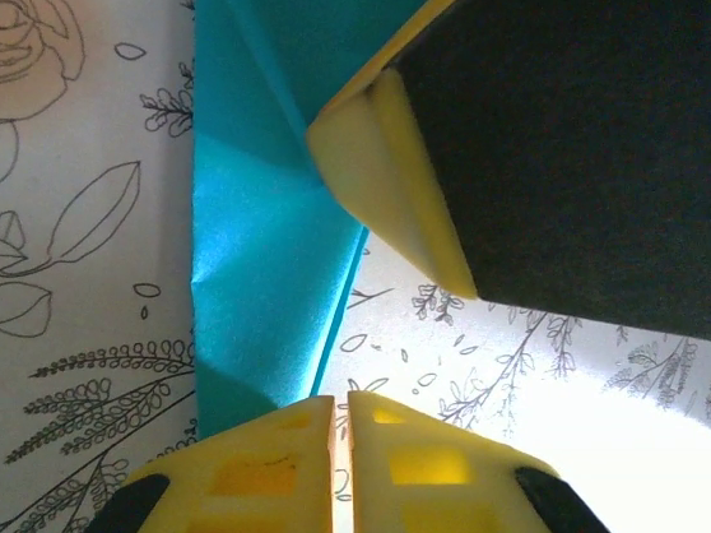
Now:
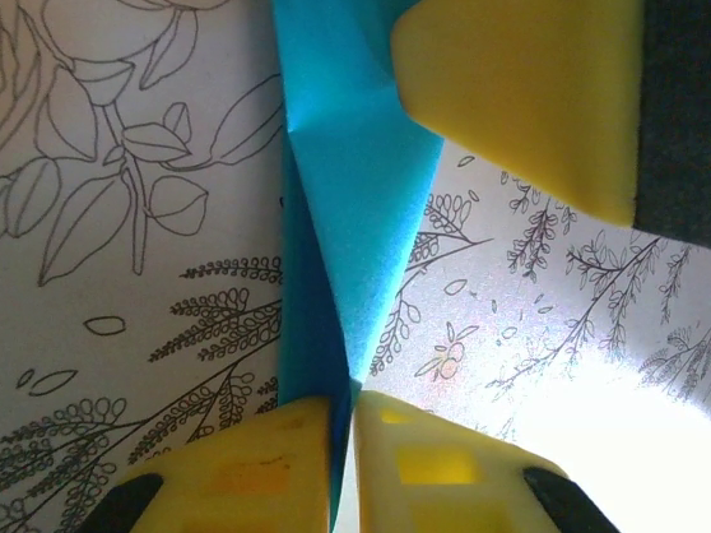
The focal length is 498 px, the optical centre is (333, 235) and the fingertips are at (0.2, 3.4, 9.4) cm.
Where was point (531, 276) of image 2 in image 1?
[446, 318]
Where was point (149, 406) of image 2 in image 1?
[11, 507]
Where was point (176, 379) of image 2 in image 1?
[39, 477]
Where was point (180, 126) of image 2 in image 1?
[11, 234]
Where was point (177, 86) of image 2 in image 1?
[3, 196]
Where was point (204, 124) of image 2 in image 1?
[37, 227]
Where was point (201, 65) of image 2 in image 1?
[27, 172]
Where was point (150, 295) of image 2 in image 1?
out of view
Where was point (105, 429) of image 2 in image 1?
out of view
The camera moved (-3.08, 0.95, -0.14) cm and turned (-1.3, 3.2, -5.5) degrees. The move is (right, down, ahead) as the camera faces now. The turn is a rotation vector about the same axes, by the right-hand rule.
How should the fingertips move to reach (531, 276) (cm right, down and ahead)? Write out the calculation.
Same point in image 1: (446, 318)
Lens distortion: small
Without the rotation = (446, 318) rotated by (1.3, -3.2, 5.5) degrees = (409, 315)
Shift in x = 409 - 531 = -122 px
Pixels from centre = 409 - 333 = 76 px
Depth = (focal length · move right - pixels from centre · move ahead) / shift = (498 · (-3.08) - 76 · (-0.14)) / (-122) = (-1533.84 - (-10.64)) / (-122) = -1523.2 / (-122) = 12.5 cm
Right of the camera = (x - centre x) · depth / focal length = (531 - 333) · 12.5 / 498 = 5.0 cm
Down from the camera = (y - centre y) · depth / focal length = (276 - 235) · 12.5 / 498 = 1.0 cm
From the fingertips = (right, down, depth) - fingertips = (5.0, 1.0, 12.5) - (0.2, 3.4, 9.4) = (4.8, -2.4, 3.1) cm
Between the fingers? no
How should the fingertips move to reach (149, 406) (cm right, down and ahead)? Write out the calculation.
Same point in image 1: (11, 507)
Lens distortion: small
Without the rotation = (11, 507) rotated by (1.3, -3.2, 5.5) degrees = (-51, 469)
Shift in x = -51 - 149 = -200 px
Pixels from centre = -51 - 333 = -384 px
Depth = (focal length · move right - pixels from centre · move ahead) / shift = (498 · (-3.08) - (-384) · (-0.14)) / (-200) = (-1533.84 - 53.76) / (-200) = -1587.6 / (-200) = 7.9 cm
Right of the camera = (x - centre x) · depth / focal length = (149 - 333) · 7.9 / 498 = -2.9 cm
Down from the camera = (y - centre y) · depth / focal length = (406 - 235) · 7.9 / 498 = 2.7 cm
From the fingertips = (right, down, depth) - fingertips = (-2.9, 2.7, 7.9) - (0.2, 3.4, 9.4) = (-3.1, -0.7, -1.5) cm
Between the fingers? maybe
